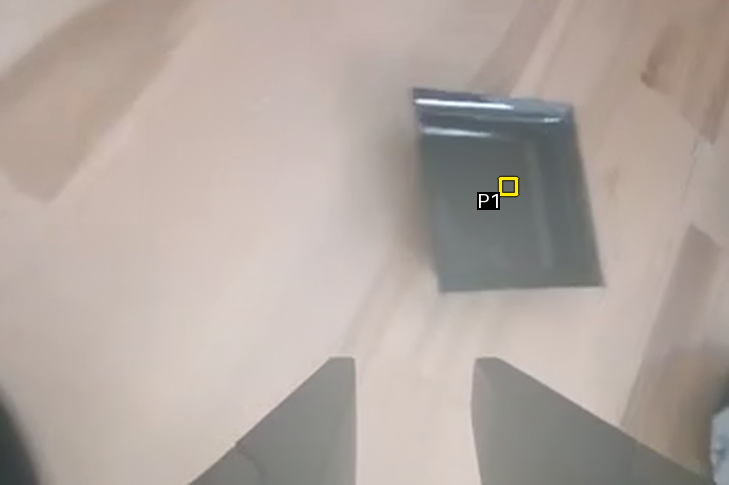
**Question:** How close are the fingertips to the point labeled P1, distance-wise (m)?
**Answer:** 0.125 m

